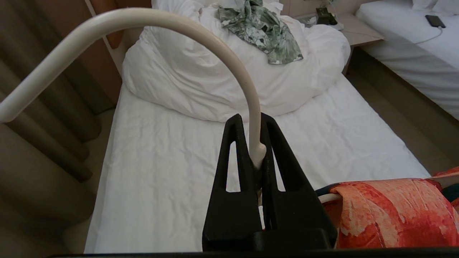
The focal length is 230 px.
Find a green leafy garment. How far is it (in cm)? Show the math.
Position in the image: (261, 30)
Edge pixels: (251, 45), (276, 13)
Apparent span = sqrt((276 - 251)^2 + (45 - 13)^2) = 41 px
Real span ≈ 16.6 cm
Distance from the camera = focal length * real span / apparent span = 230 * 16.6 / 41 = 93.1 cm
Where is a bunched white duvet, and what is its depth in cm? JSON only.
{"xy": [201, 79], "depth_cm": 97.8}
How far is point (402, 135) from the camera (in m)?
1.605
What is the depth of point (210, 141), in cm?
99.3
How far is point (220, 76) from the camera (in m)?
0.950
